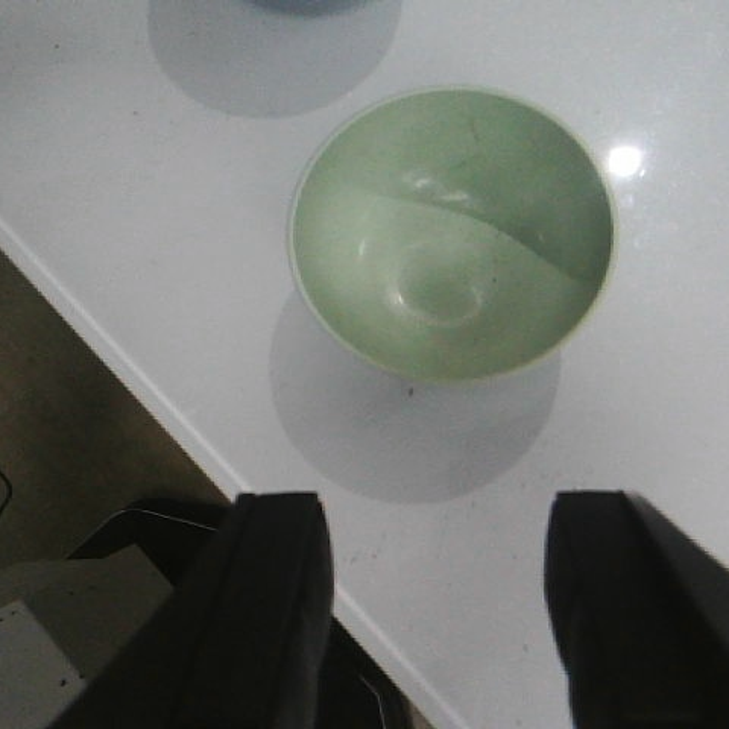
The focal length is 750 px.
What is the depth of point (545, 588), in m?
0.11
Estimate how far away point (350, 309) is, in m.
0.33
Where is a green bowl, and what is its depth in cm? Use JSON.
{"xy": [453, 227], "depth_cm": 36.7}
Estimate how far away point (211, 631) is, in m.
0.08
